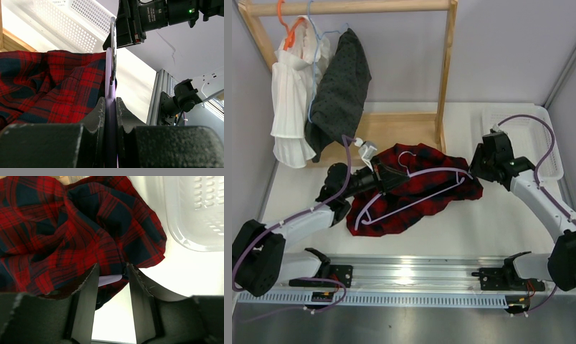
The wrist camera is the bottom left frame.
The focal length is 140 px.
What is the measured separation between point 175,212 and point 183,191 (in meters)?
0.038

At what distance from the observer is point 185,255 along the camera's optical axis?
0.895ft

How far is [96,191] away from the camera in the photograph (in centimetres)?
23.5

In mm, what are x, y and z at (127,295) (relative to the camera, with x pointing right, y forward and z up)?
(36, 340, -85)

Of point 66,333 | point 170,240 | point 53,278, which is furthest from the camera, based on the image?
point 170,240

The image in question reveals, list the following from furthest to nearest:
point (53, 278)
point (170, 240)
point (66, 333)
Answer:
point (170, 240) → point (53, 278) → point (66, 333)

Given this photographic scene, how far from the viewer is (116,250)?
0.620ft

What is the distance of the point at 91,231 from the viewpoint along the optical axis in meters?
0.222

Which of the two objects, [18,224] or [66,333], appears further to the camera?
[18,224]

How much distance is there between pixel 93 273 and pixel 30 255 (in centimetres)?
20.9

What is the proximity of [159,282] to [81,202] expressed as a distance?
0.750 feet

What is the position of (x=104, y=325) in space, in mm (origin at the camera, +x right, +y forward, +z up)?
(-25, 393, -187)

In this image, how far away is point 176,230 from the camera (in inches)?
10.43

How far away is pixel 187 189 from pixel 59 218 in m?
0.246

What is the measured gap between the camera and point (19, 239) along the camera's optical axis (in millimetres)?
287

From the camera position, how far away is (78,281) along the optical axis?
0.101 meters

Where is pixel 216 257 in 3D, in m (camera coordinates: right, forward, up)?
(0.195, 0.256, 0.006)

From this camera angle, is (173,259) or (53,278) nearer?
(53,278)

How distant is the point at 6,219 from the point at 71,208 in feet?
0.521

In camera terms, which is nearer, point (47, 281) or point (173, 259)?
point (47, 281)

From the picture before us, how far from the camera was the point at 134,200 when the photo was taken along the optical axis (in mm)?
247

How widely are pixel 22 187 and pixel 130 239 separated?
20.7 centimetres

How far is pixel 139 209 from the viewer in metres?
0.251
